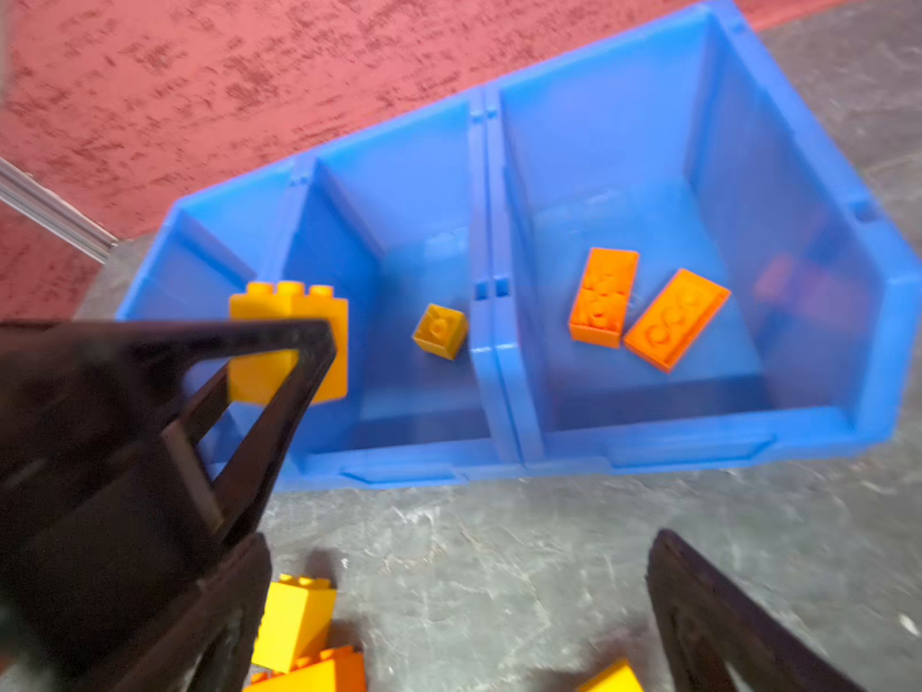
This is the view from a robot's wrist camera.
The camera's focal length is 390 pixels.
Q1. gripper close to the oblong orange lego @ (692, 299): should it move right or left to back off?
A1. left

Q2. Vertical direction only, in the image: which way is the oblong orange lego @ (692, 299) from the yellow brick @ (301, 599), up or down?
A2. up

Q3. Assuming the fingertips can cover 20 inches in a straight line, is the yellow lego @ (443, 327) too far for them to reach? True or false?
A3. False

